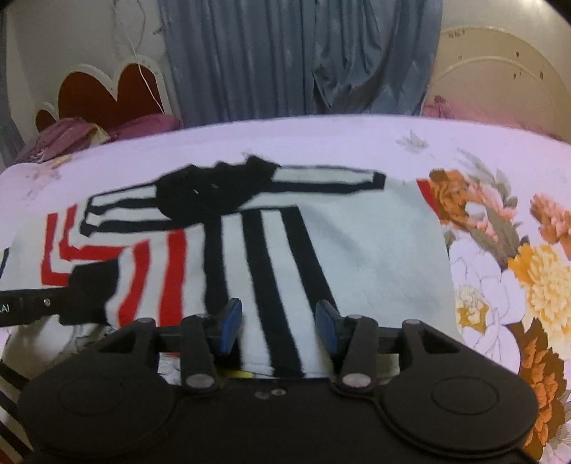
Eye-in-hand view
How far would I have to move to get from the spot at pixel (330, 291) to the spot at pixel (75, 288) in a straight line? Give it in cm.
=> 24 cm
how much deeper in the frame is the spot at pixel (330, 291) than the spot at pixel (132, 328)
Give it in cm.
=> 10 cm
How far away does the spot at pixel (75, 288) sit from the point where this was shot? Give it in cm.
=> 20 cm
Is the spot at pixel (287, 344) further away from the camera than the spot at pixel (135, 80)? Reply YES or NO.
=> NO
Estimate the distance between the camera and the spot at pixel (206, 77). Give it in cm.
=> 120 cm
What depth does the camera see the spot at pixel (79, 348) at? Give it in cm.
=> 16 cm
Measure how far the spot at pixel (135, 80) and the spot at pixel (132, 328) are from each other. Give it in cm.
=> 173 cm
